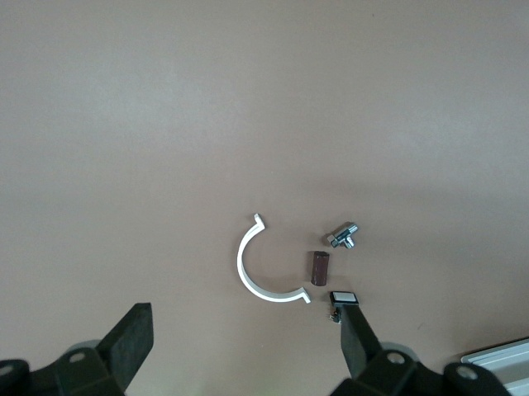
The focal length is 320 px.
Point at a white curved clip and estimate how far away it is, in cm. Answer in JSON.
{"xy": [255, 288], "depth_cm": 62.5}
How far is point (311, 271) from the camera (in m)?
0.631
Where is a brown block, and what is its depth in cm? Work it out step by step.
Pixel: (319, 267)
Edges: (318, 286), (321, 251)
Span in pixels = √((321 - 318)² + (286 - 251)²) = 35 px
Real span ≈ 6.7 cm
Distance from the camera = focal length × real span / span in pixels = 320 × 6.7 / 35 = 61.3 cm
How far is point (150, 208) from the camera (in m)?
0.603
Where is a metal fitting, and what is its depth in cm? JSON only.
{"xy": [343, 236], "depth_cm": 59.9}
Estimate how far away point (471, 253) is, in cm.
62.9
